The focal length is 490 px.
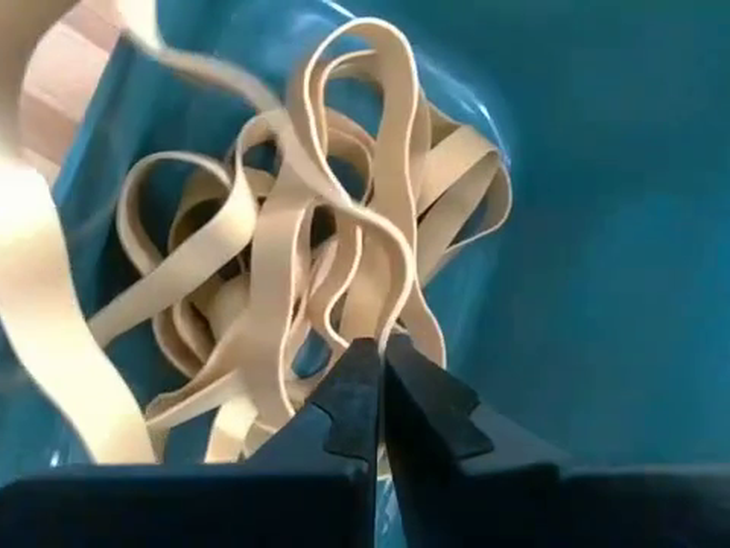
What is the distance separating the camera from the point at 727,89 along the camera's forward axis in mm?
168

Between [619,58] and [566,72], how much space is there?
0.064 feet

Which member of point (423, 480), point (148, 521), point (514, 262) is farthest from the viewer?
point (514, 262)

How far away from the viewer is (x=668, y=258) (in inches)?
7.02

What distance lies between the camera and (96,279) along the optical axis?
0.546 feet

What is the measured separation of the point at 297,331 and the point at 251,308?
0.019 metres

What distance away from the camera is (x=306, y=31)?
0.647 feet

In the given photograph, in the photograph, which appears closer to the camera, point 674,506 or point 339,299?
point 674,506

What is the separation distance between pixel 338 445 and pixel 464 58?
19.7 centimetres

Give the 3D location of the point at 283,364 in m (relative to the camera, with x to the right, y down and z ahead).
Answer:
(-0.026, 0.028, 0.155)

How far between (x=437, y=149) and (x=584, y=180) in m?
0.066

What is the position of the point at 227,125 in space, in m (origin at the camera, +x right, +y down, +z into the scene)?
(-0.053, -0.057, 0.185)

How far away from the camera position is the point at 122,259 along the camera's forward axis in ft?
0.555

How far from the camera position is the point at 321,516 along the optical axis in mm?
35

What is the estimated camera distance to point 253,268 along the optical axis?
0.151 meters

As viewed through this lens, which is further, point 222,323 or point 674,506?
point 222,323

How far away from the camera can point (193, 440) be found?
180mm
